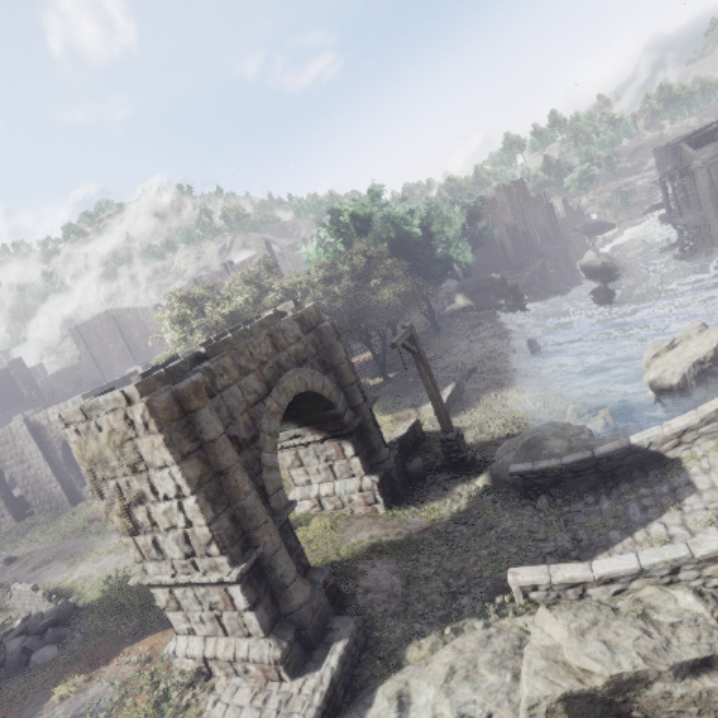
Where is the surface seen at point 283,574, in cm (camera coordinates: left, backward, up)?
(149, -911, -417)

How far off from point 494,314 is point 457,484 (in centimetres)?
3172

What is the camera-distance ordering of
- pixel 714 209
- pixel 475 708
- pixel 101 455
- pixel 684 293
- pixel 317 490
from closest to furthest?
pixel 475 708 → pixel 101 455 → pixel 317 490 → pixel 684 293 → pixel 714 209

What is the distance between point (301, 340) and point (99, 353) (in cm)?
4376

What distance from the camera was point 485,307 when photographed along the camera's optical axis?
48522 mm

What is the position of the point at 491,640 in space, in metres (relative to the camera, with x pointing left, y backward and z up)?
(-2.28, -8.55, -4.92)

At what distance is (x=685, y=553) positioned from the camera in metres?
7.85

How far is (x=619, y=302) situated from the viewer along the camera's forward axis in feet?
122

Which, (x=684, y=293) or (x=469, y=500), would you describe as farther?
(x=684, y=293)

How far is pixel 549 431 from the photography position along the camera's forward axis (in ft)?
48.9

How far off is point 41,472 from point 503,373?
87.0 ft

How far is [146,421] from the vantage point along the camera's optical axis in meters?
7.84

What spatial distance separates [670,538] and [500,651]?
12.2 feet

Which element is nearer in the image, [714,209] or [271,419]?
[271,419]

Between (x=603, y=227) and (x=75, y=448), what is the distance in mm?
91126

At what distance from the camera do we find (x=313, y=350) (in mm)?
12889

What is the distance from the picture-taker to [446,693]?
25.1 ft

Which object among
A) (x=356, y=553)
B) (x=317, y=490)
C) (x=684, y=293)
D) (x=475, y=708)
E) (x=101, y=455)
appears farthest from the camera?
(x=684, y=293)

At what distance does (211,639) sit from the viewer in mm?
9292

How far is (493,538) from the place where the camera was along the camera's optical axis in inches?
440

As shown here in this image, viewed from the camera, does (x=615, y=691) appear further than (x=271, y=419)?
No

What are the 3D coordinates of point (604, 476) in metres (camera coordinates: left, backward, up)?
(-5.61, -11.66, -2.74)

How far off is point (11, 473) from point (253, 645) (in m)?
26.9
